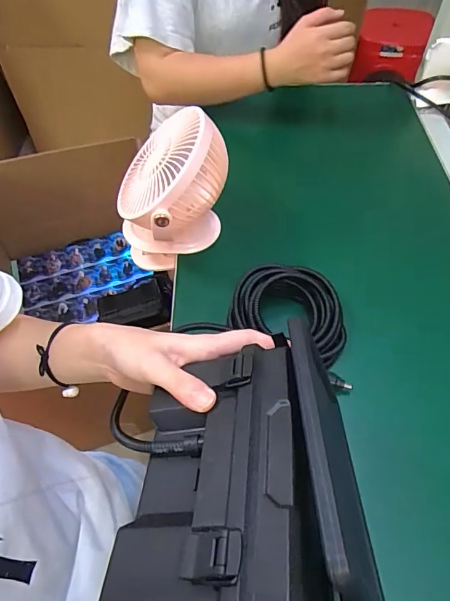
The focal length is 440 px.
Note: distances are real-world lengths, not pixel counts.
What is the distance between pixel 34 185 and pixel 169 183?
0.967 meters

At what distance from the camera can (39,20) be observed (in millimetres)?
1396

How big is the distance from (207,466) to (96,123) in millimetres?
1665

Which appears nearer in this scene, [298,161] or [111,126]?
[298,161]

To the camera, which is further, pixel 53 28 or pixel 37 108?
pixel 37 108

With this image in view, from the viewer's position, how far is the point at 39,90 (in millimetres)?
1588

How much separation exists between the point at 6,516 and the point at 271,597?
0.681ft

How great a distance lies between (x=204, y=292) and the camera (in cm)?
60.0

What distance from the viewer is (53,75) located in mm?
1537

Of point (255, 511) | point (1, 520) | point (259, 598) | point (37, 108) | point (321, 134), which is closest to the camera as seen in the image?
point (259, 598)

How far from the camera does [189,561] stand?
0.747ft

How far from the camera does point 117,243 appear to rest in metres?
1.317

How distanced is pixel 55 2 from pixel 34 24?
4.58 inches

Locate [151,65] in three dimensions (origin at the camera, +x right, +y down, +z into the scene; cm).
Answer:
(-12.2, -38.9, 70.4)

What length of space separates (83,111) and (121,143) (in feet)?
2.055

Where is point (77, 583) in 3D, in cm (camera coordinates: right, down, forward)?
(-14.5, 27.7, 44.0)

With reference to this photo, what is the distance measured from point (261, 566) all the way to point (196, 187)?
1.143 feet

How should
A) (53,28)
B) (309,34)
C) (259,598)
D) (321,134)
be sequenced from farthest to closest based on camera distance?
1. (53,28)
2. (321,134)
3. (309,34)
4. (259,598)

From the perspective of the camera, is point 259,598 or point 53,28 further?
point 53,28

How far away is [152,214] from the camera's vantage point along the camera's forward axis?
1.493 ft

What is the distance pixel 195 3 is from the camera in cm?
69.4

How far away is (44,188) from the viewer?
1.262 metres

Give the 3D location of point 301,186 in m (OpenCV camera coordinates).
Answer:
(0.133, -0.198, 0.748)
